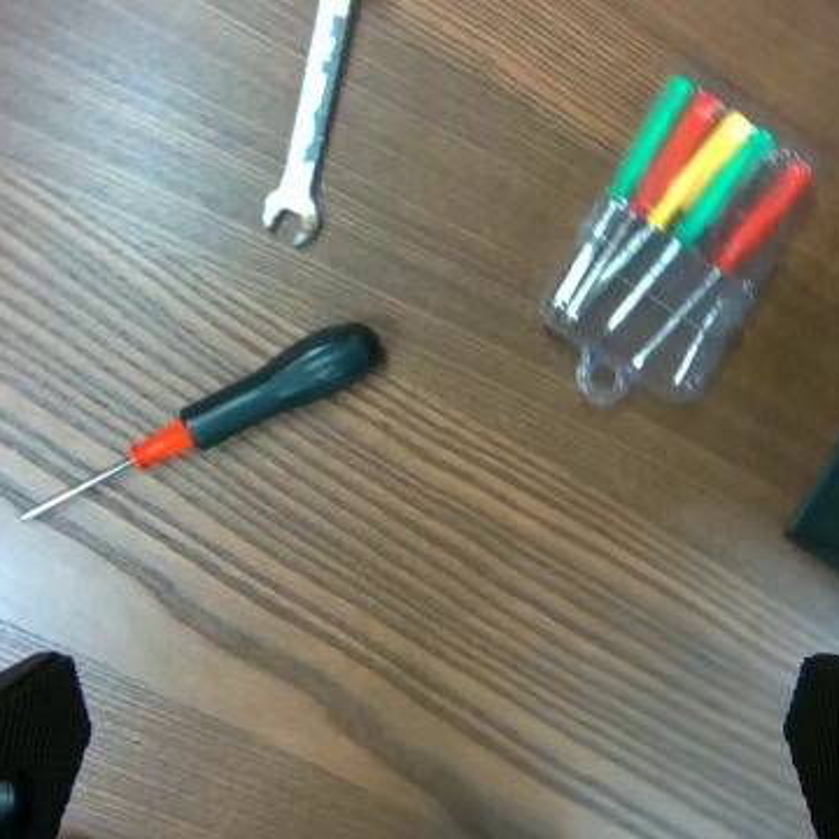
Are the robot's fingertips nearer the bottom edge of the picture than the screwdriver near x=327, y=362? Yes.
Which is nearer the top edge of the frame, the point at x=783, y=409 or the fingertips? The point at x=783, y=409.
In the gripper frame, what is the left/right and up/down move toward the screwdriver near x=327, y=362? Left: 4.2 centimeters, down: 2.8 centimeters.
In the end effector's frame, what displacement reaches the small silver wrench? Left: 5.5 centimeters, up: 2.3 centimeters, forward: 21.9 centimeters.
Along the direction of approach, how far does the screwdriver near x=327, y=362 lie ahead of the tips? About 18.3 centimeters.
